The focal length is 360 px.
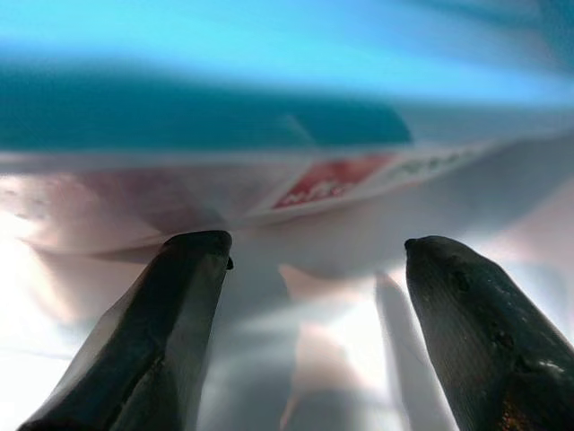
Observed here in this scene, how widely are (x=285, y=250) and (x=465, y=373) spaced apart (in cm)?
6.2

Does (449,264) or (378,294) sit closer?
(449,264)

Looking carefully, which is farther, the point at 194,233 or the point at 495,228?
the point at 495,228

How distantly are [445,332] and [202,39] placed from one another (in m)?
0.07

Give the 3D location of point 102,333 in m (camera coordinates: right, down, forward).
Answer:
(-0.029, 0.019, 0.056)

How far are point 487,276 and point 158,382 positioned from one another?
62 millimetres

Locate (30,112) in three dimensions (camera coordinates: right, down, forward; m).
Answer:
(-0.046, -0.018, 0.064)

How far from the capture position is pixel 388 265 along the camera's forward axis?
118 mm

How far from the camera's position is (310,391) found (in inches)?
4.38

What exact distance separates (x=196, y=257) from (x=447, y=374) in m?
0.06

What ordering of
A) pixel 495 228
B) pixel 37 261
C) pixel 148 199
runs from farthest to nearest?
pixel 495 228, pixel 37 261, pixel 148 199

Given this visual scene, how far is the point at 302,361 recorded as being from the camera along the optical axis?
0.10m

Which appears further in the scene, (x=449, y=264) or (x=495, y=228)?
(x=495, y=228)

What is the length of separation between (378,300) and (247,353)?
0.04m

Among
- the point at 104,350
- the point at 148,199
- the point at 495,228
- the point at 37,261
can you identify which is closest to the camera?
the point at 104,350

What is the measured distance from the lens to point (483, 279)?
0.227 feet

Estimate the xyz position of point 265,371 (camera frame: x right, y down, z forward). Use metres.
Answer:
(-0.006, 0.043, 0.098)

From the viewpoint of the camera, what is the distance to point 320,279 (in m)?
0.11

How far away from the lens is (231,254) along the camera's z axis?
0.399 ft

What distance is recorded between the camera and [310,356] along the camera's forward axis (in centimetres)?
10.6

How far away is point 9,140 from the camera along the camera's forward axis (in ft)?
0.24

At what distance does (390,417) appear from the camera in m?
0.10
